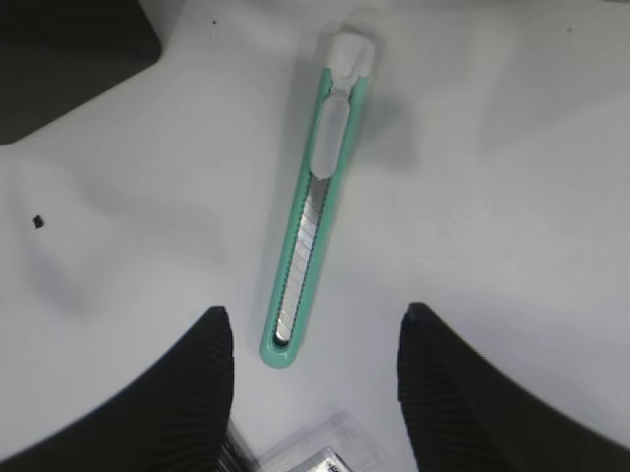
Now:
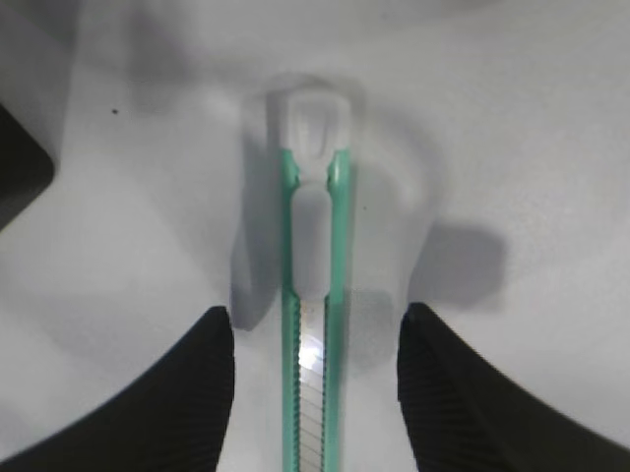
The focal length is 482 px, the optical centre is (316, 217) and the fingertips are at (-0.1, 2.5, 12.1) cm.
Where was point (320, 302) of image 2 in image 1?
[324, 181]
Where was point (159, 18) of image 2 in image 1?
out of view
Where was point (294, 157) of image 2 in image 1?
[331, 75]
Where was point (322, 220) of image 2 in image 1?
[340, 122]
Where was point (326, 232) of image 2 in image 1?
[340, 131]
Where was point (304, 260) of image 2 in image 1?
[322, 147]
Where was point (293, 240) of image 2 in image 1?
[317, 132]
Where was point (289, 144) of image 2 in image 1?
[330, 65]
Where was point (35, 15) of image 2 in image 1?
out of view
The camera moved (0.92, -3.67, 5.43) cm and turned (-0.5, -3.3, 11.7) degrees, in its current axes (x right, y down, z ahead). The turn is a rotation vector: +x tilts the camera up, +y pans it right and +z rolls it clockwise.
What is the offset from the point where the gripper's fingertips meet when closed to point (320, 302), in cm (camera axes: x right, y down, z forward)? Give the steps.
In image 1: (324, 181)
Lens distortion: small
Without the rotation = (324, 181) rotated by (0.5, 3.3, -11.7) degrees = (344, 173)
Disparity in y = 173 − 302 = -129 px
Pixels from centre = 173 − 217 = -44 px
Depth = (focal length × move down − pixels from centre × move ahead) ÷ disparity = (482 × (-3.67) − (-44) × 5.43) ÷ (-129) = (-1768.94 − (-238.92)) ÷ (-129) = -1530.02 ÷ (-129) = 11.9 cm
Right of the camera = (x − centre x) × depth ÷ focal length = (320 − 316) × 11.9 ÷ 482 = 0.1 cm
Down from the camera = (y − centre y) × depth ÷ focal length = (302 − 217) × 11.9 ÷ 482 = 2.1 cm
From the fingertips = (right, down, depth) − fingertips = (0.1, 2.1, 11.9) − (-0.1, 2.5, 12.1) = (0.2, -0.4, -0.2) cm
Would the fingertips close on that exact spot? yes
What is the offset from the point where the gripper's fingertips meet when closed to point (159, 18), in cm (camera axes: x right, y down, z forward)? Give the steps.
In image 1: out of view, so can't triangulate
Estimated depth ≈ 11.0 cm
Right of the camera = (x − centre x) × depth ÷ focal length = (159 − 316) × 11.0 ÷ 482 = -3.6 cm
Down from the camera = (y − centre y) × depth ÷ focal length = (18 − 217) × 11.0 ÷ 482 = -4.5 cm
From the fingertips = (right, down, depth) − fingertips = (-3.6, -4.5, 11.0) − (-0.1, 2.5, 12.1) = (-3.5, -7.0, -1.1) cm
Would the fingertips close on that exact spot? no
